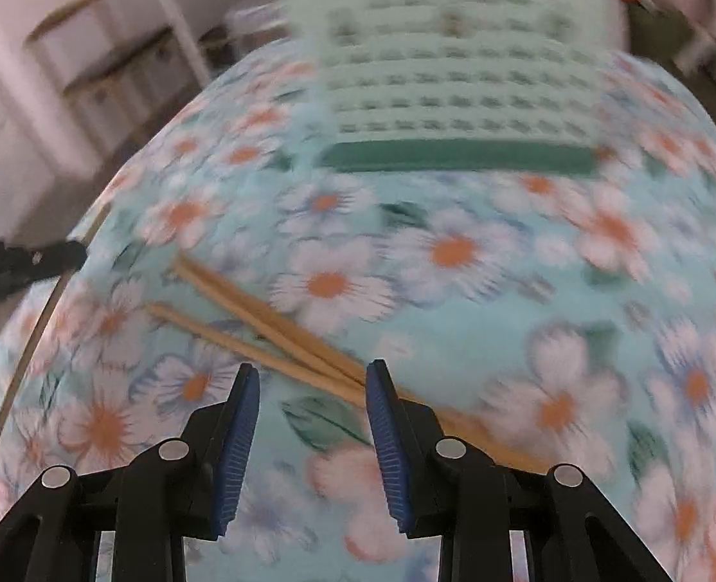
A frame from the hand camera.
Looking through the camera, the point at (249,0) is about 40.8 inches away.
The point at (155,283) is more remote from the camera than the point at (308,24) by 1.5 inches.
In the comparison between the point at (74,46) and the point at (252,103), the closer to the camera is the point at (252,103).
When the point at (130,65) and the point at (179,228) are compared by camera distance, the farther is the point at (130,65).
